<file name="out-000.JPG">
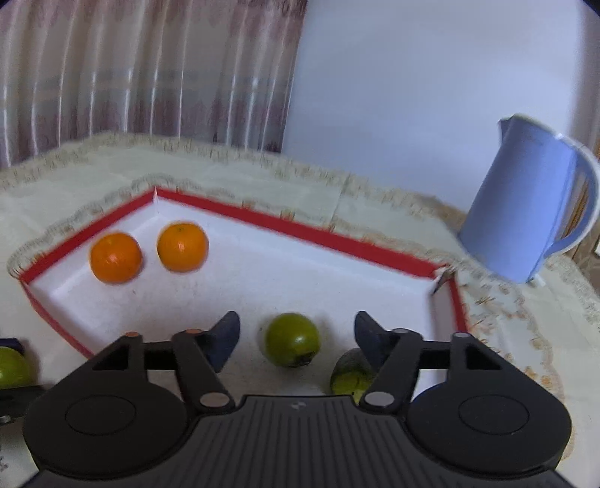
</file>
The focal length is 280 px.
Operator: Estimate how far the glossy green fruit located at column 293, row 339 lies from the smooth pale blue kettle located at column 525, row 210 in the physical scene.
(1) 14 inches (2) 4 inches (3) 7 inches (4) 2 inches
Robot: 1
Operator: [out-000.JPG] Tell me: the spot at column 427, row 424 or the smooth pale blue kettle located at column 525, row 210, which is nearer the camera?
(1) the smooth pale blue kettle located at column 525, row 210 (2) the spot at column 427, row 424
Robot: 2
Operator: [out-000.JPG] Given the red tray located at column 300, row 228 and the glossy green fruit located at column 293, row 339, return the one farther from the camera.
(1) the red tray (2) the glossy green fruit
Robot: 1
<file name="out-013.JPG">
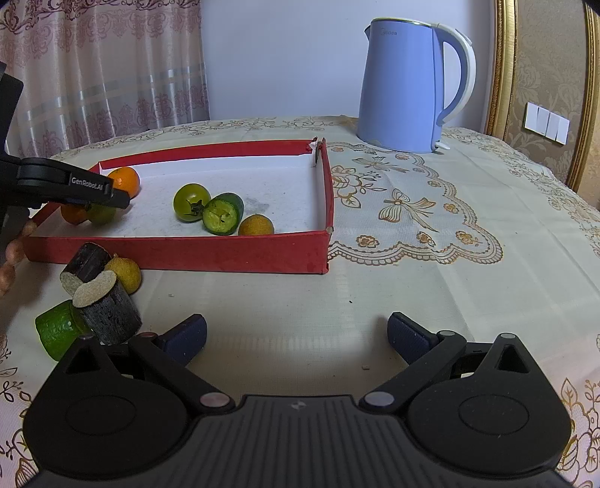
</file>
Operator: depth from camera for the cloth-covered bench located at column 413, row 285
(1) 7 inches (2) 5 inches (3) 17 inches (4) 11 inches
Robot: 1
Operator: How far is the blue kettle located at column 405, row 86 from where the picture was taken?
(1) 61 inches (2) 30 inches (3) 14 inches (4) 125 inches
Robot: 3
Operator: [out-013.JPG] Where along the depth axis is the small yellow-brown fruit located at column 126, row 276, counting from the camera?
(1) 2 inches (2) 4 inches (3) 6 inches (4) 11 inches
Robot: 3
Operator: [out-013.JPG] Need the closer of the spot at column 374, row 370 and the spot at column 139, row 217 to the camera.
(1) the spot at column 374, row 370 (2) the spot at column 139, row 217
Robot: 1
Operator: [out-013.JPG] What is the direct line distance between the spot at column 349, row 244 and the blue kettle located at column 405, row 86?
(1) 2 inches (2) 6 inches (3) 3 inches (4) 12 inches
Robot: 4
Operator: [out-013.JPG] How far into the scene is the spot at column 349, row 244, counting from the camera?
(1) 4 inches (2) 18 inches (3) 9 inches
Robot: 3
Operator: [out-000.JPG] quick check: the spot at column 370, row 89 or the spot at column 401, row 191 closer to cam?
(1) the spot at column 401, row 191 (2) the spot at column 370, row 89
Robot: 1
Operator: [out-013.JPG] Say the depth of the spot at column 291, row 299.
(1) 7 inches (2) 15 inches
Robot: 1
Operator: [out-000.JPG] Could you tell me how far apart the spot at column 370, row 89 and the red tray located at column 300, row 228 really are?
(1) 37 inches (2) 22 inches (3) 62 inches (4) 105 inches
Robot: 1
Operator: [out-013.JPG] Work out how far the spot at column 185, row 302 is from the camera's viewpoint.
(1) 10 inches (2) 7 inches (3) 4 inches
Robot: 2
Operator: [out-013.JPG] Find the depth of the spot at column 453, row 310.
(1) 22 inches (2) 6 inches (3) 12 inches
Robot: 2
